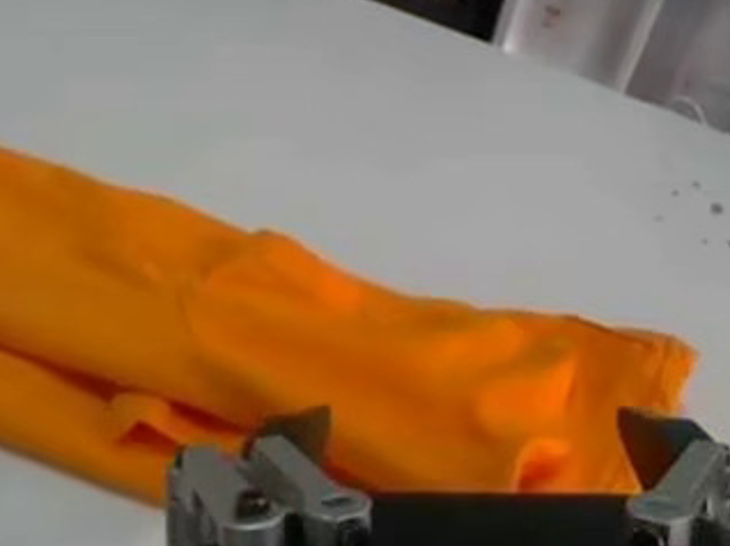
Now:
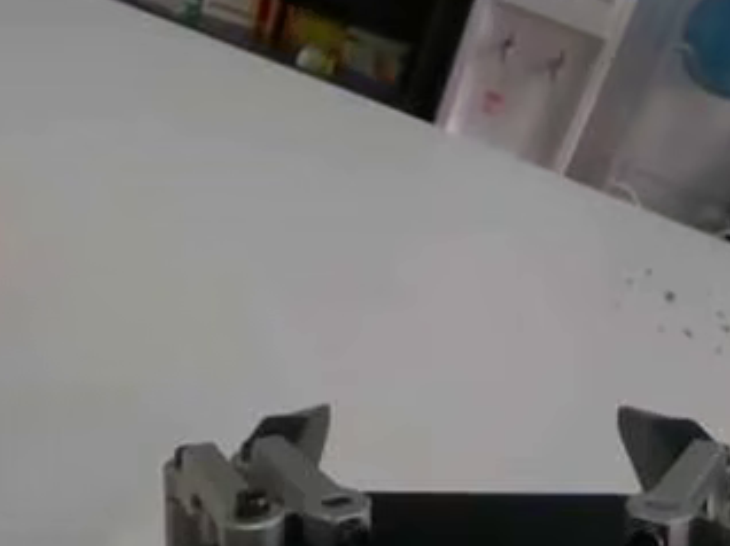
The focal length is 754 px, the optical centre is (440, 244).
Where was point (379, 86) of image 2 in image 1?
[436, 4]
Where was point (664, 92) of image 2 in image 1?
out of view
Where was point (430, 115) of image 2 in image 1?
[487, 34]
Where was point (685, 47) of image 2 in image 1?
out of view
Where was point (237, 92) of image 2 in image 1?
[288, 16]
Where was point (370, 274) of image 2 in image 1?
[416, 190]
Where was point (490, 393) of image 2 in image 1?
[529, 303]
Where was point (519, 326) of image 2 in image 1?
[562, 240]
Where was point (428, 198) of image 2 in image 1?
[475, 116]
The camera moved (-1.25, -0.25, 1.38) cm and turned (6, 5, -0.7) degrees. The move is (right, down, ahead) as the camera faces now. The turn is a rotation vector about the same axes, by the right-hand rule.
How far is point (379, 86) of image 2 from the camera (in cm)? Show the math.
In image 1: (436, 4)
Lens distortion: small
Without the rotation = (436, 4) rotated by (-6, -5, 0.7) degrees = (373, 87)
Shift in x = 373 - 379 = -6 px, too small to triangulate
Estimated depth ≈ 183.0 cm
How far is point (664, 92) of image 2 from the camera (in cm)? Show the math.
In image 1: out of view, so can't triangulate
Estimated depth ≈ 185.1 cm
